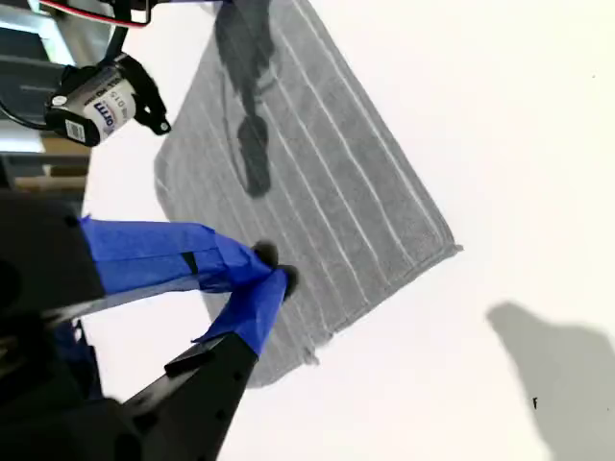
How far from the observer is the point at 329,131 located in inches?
12.47

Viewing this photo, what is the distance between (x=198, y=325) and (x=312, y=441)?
16.7 cm

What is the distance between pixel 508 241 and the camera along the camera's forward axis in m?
0.226

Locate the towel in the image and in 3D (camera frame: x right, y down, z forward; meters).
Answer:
(317, 173), at (0.005, -0.043, 0.330)

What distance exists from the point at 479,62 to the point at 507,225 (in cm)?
8.7

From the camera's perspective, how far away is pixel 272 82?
363 mm

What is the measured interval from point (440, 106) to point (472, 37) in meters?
0.037

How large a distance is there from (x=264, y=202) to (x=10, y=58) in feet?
9.782

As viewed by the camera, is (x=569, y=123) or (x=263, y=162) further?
(x=263, y=162)

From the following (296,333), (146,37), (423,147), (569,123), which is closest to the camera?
(569,123)

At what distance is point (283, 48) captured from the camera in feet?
1.142

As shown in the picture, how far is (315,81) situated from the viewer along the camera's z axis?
1.059 ft

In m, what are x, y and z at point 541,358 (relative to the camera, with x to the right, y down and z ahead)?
(0.116, 0.065, 0.219)

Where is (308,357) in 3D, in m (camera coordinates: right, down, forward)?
(-0.002, 0.104, 0.354)

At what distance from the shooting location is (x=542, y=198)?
213 millimetres

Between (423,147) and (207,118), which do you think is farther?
(207,118)

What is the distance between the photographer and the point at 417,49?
0.844ft

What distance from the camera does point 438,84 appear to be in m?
0.249
